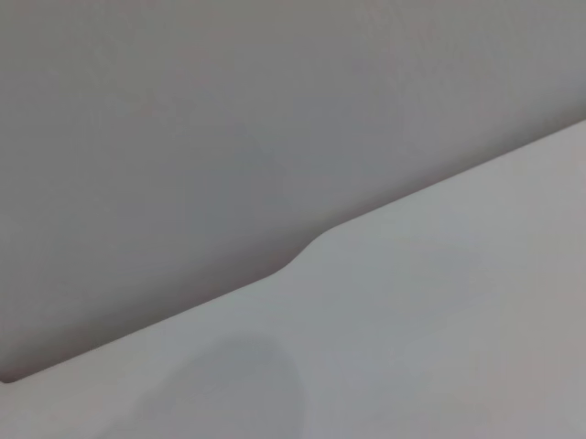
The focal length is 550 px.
From the camera, how far is the spot at pixel (146, 146)? Measure in millimeters. 413
Less than 280 mm from the camera: is that where the spot at pixel (274, 289) is? Answer yes or no. No.
Give me the depth of the spot at pixel (117, 355). Measure in millimeters. 521
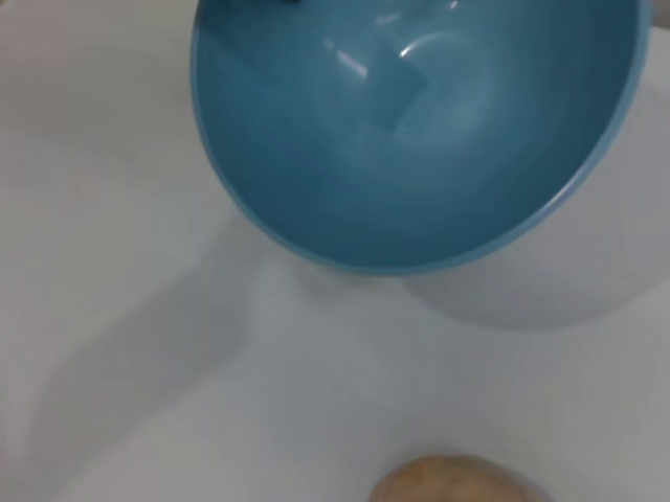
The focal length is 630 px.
From the camera, how far is the spot at pixel (57, 259)? Measure in millimeters. 375
Less than 300 mm from the camera: is that where the spot at pixel (148, 67) is? Answer yes or no. No.
Give me the depth of the spot at pixel (332, 433). Measure in millimeters. 288
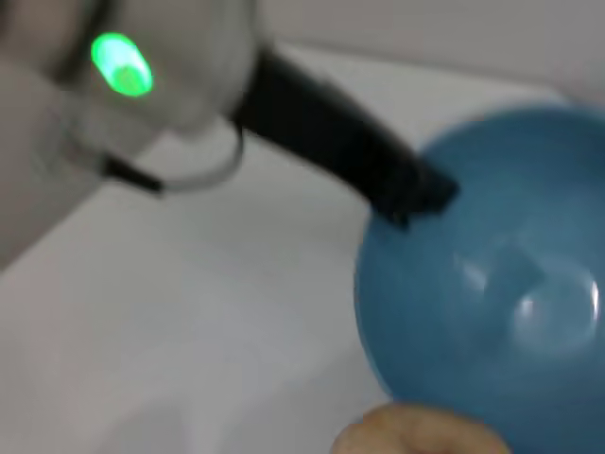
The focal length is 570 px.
From the camera, how far is the spot at pixel (312, 51)? Measure in millimeters. 632
Less than 700 mm from the camera: is that where the spot at pixel (6, 410) is? Answer yes or no. Yes.
Give me the depth of the spot at pixel (21, 357). Measure in millimeters. 465
